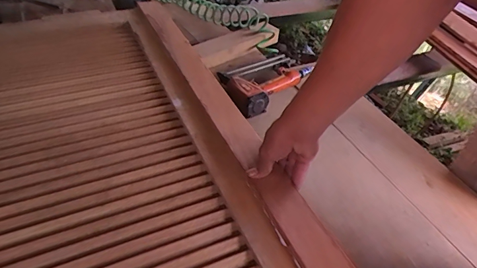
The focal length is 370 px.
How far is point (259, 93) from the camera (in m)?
0.909
